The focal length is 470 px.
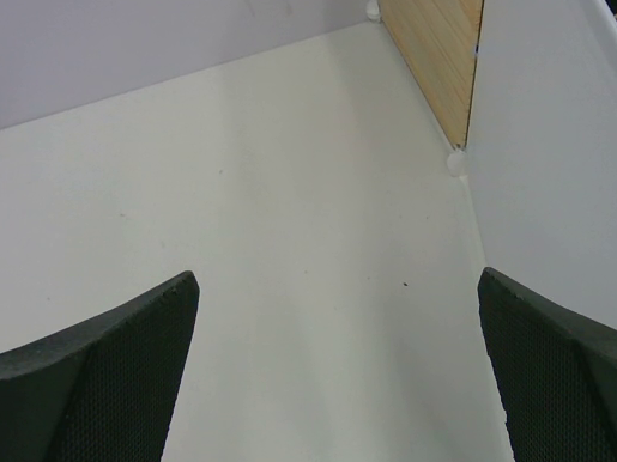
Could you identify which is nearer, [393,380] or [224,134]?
[393,380]

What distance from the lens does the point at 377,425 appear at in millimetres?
410

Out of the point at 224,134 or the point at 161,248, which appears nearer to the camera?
the point at 161,248

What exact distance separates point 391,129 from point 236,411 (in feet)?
1.188

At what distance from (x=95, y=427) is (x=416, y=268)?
16.28 inches

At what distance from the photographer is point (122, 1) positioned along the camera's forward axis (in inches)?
23.26

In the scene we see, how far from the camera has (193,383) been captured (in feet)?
1.519

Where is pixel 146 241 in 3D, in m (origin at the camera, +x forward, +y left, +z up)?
(0.559, 0.187, -0.012)

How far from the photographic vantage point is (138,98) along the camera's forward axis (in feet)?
2.260

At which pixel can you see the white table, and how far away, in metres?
[249,195], 0.565 metres

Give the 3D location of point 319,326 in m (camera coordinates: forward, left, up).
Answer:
(0.466, -0.011, -0.094)

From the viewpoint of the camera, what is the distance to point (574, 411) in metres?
0.084

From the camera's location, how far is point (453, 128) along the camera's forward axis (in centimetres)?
51.1

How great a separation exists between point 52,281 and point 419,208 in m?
0.426

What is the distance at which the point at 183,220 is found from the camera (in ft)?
1.851

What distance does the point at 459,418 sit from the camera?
0.399 metres

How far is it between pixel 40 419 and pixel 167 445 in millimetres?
407

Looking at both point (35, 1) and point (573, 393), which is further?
point (35, 1)
